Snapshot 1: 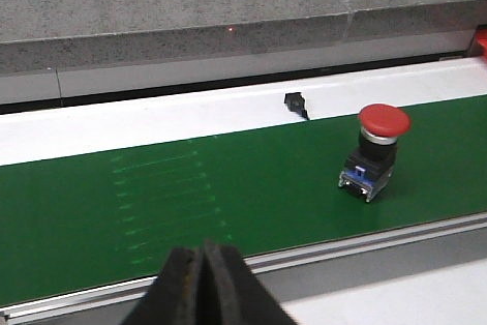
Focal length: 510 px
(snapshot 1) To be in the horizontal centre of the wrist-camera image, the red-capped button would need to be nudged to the left.
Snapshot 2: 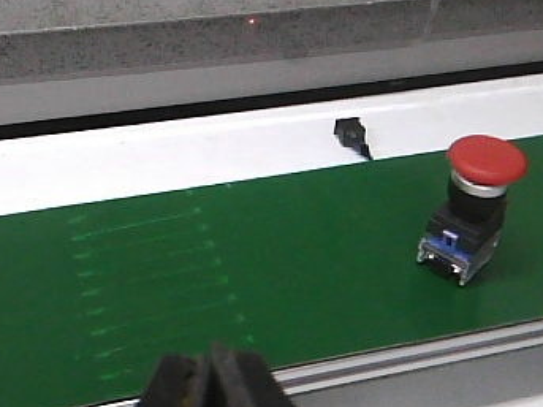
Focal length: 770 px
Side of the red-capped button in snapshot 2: right.
